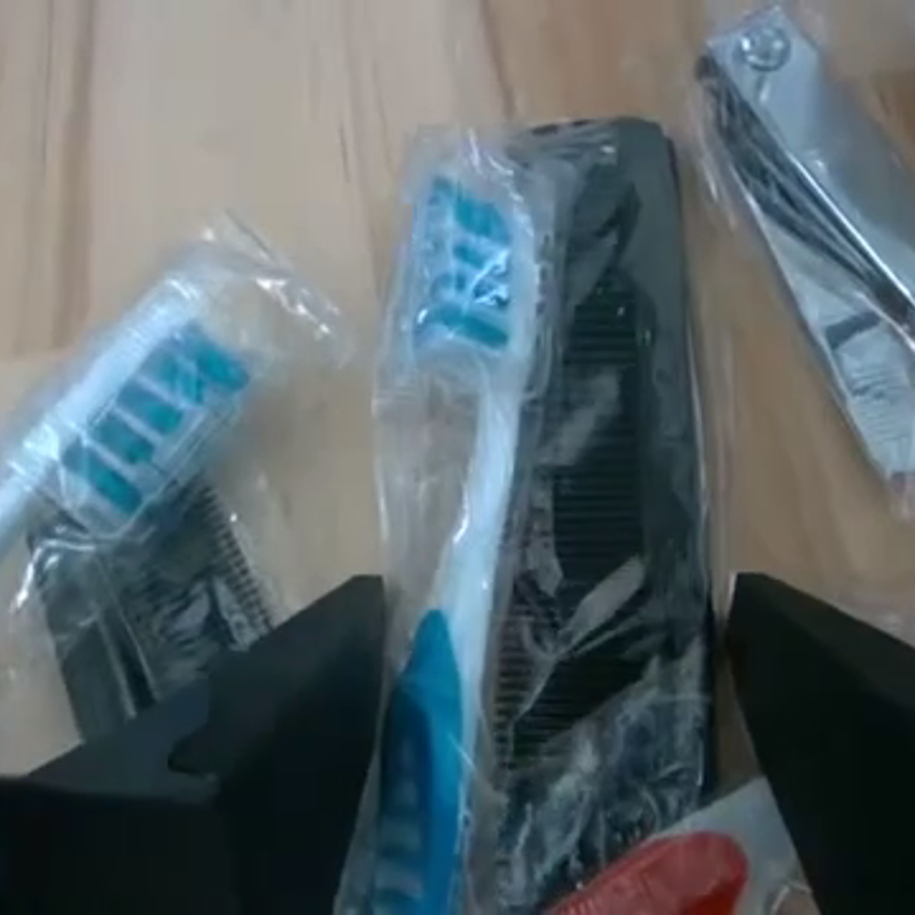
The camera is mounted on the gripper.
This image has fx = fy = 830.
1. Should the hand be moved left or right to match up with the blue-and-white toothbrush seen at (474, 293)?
left
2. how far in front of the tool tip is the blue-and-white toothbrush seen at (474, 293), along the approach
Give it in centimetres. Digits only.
1.6
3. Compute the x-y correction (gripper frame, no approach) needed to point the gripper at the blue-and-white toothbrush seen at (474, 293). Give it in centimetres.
left 1.3 and up 3.9
